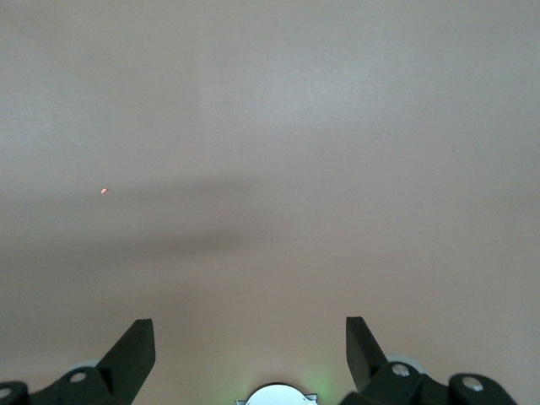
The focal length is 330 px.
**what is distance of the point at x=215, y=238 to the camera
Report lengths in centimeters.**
Approximately 65.4 centimeters.

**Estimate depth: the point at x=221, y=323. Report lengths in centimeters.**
That's 69.7 centimeters.

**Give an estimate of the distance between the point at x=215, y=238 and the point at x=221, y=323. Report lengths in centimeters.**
~19.2 centimeters

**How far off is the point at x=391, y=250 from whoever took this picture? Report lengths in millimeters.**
Approximately 669 millimeters.

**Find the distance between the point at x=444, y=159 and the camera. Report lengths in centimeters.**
I'd say 62.9 centimeters.

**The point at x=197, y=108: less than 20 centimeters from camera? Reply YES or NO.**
NO

